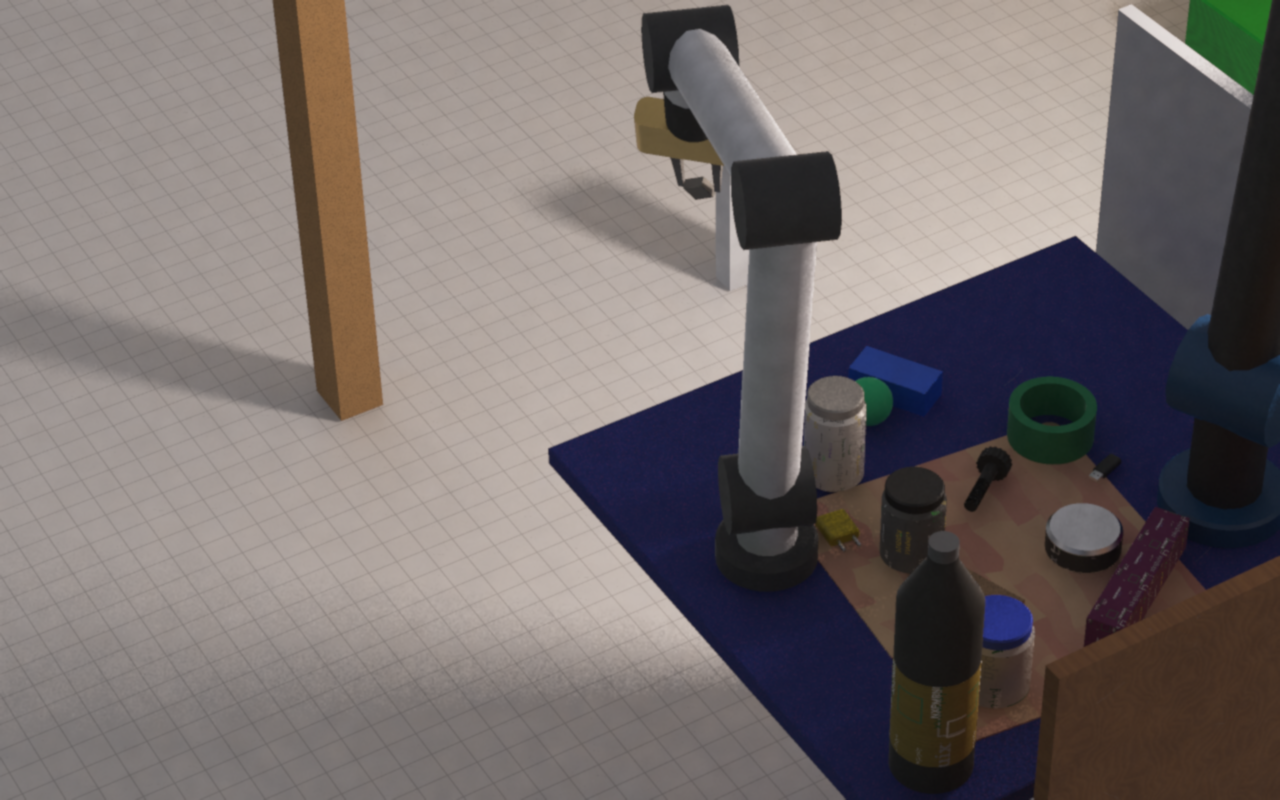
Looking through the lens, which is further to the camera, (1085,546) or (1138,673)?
(1085,546)

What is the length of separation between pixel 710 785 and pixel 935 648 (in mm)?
1301

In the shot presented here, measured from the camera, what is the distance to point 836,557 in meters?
3.448

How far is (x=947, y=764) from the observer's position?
10.334ft

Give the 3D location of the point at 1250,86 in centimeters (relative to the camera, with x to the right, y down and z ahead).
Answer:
(105.1, -54.0, 534.6)

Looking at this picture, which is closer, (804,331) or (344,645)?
(804,331)

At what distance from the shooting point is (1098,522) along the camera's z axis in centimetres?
343.2

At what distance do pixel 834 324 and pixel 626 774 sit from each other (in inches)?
41.13

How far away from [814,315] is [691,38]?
179.5 centimetres

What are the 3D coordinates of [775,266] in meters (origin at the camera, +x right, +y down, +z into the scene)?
(0.133, -0.131, 3.057)

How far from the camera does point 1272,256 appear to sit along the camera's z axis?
127.81 inches

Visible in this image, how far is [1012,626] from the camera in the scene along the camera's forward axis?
10.551ft

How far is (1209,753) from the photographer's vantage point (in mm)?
2893

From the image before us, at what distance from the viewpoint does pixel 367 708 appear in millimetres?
4421

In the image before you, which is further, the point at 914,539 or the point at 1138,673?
the point at 914,539

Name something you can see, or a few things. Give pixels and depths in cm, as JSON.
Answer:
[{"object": "USB stick", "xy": [1105, 467], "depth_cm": 353.9}, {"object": "jar", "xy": [835, 432], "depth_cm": 346.6}]

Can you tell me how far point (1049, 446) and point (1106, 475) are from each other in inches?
2.85

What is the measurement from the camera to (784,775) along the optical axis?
4.307 meters
